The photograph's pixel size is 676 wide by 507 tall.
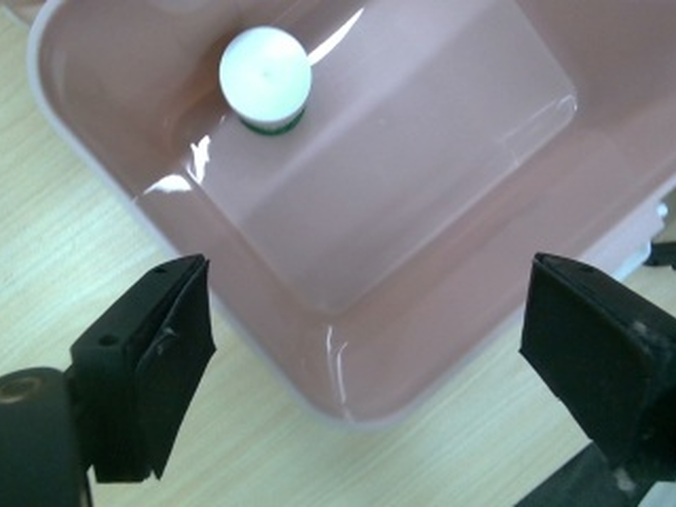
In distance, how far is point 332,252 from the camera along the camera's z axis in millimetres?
263

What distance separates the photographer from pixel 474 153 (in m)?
0.267

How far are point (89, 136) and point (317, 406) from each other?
0.349 ft

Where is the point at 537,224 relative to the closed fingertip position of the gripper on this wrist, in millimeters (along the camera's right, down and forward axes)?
(77, -19, 79)

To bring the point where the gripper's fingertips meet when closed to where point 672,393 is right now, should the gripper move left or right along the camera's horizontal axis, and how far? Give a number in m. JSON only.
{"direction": "right", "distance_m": 0.042}

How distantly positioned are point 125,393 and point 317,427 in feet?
0.739

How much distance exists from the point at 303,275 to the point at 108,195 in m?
0.115

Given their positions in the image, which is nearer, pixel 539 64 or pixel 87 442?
pixel 87 442

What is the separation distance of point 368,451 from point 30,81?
252mm

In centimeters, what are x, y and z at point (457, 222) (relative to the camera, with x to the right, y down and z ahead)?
(6.9, -1.8, 26.7)

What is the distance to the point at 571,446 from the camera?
0.973 ft

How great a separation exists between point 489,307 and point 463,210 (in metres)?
0.119

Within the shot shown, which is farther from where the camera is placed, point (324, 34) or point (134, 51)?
point (324, 34)

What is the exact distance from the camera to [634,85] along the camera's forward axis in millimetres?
231

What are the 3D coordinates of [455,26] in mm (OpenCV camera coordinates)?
(66, -128, 259)

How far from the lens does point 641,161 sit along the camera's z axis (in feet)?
0.568

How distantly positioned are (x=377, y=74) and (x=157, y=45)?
4.72 inches

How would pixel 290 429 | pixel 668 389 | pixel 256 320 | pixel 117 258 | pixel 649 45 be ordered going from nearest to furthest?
pixel 668 389 → pixel 256 320 → pixel 649 45 → pixel 117 258 → pixel 290 429

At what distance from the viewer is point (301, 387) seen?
14.0 centimetres

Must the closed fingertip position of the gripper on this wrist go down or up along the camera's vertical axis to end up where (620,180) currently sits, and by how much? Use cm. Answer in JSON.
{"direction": "up", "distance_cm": 3.5}

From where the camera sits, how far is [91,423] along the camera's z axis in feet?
0.219

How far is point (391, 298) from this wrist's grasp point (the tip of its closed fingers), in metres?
0.140

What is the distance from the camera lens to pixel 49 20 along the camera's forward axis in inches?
4.78

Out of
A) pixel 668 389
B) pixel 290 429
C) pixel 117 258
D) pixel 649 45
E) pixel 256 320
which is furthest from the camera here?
pixel 290 429

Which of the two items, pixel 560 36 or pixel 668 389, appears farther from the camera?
pixel 560 36

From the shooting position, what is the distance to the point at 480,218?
0.851 ft

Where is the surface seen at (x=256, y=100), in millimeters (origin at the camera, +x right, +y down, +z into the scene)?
(-35, -66, 195)
